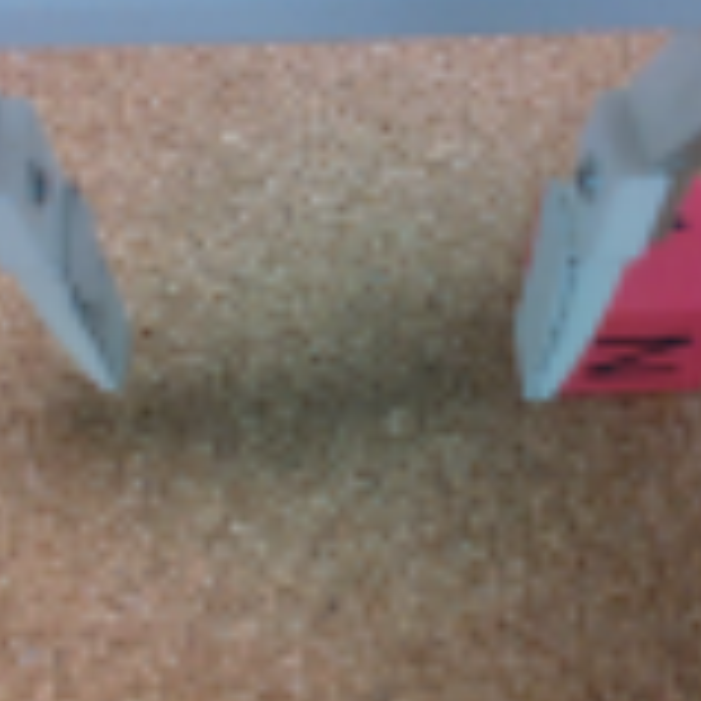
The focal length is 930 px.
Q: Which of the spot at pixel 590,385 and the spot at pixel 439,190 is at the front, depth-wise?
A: the spot at pixel 590,385
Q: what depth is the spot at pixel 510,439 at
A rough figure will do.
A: 21 cm
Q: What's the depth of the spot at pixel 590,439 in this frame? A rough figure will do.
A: 21 cm
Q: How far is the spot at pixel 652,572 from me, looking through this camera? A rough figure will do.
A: 19 cm
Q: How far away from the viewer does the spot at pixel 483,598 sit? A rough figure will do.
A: 19 cm
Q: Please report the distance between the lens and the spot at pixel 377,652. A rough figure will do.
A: 18 cm
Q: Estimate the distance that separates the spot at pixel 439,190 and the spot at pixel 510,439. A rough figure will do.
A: 7 cm
